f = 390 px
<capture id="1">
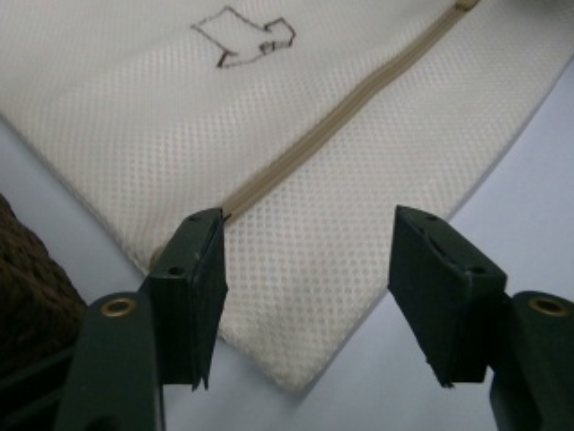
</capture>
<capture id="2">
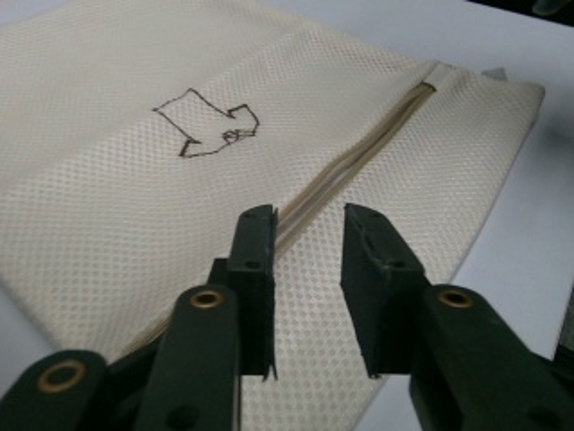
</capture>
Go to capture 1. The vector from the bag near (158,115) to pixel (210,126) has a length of 3.0 cm.
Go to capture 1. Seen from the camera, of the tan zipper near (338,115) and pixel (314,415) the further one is the tan zipper near (338,115).
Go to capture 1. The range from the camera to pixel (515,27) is 24.2 cm.
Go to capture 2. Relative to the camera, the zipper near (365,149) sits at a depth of 23.5 cm.
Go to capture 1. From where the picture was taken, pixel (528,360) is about 5.9 cm away.
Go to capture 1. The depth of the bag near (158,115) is 20.6 cm.
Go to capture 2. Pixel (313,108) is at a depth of 25.8 cm.
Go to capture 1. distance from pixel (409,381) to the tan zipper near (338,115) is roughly 13.0 cm
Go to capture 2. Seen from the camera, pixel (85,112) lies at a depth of 24.1 cm.
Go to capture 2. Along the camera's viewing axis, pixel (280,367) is 15.0 cm out.
